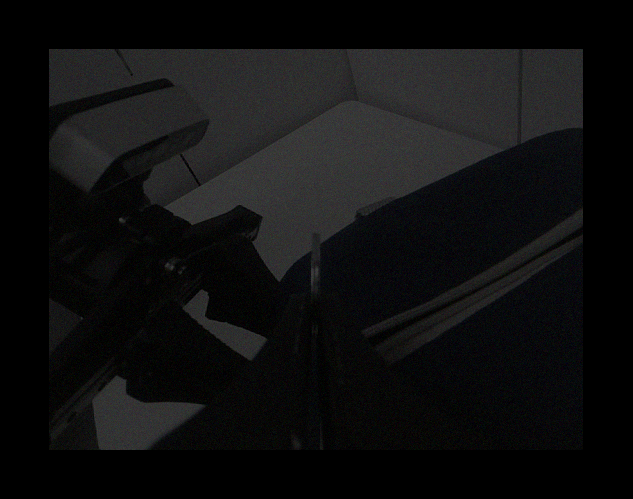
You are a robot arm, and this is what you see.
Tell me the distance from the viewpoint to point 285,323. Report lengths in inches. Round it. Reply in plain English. About 4 inches.
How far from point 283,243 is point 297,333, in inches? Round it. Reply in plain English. roughly 19 inches
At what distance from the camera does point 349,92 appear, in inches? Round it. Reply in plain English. It's about 35 inches away.
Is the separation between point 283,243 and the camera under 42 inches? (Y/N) Y
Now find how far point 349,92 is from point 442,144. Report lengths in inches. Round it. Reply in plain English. Estimated: 13 inches.
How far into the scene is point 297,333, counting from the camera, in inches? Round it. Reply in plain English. Point 297,333 sits about 4 inches away.
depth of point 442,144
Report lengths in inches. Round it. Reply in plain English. The camera is 25 inches from point 442,144.
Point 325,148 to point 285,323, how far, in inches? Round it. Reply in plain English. It's about 27 inches.
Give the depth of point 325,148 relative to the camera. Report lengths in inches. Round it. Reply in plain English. Depth: 30 inches.
